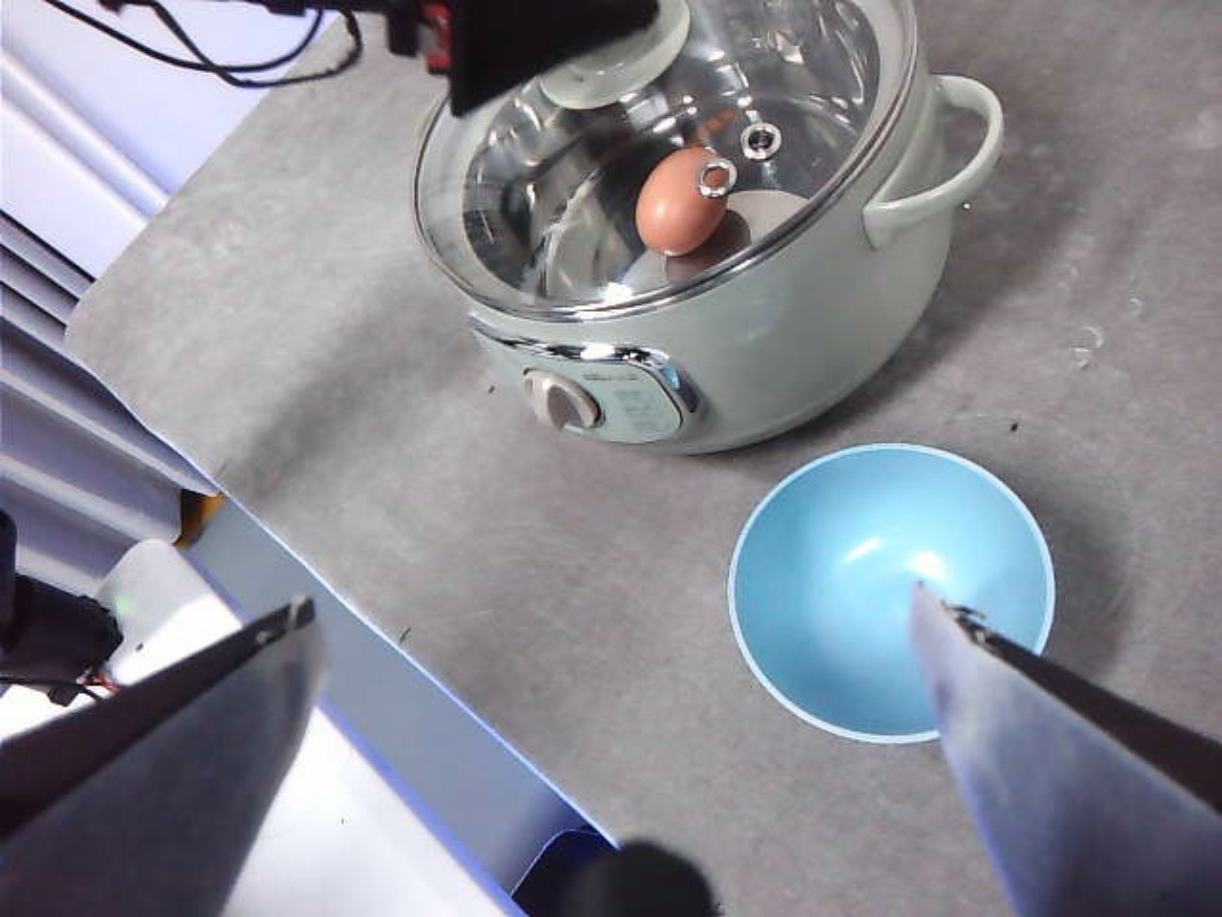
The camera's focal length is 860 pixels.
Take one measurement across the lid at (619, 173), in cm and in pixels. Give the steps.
True size ≈ 22.9 cm
Edge pixels: (435, 260), (915, 34)
Size in pixels = √((915 - 435)² + (260 - 34)²) = 531 px
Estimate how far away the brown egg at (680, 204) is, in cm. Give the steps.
True size ≈ 5.2 cm
Edge pixels: (680, 149), (680, 255)
Size in pixels = 255 - 149 = 106 px
Depth = focal length · true size / size in pixels = 860 · 5.2 / 106 = 42.2 cm
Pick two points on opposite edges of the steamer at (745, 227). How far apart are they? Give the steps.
True size ≈ 26.0 cm
Edge pixels: (415, 227), (953, 227)
Size in pixels = 953 - 415 = 538 px
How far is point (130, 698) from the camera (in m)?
0.094
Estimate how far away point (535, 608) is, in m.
0.450
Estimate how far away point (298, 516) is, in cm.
54.9
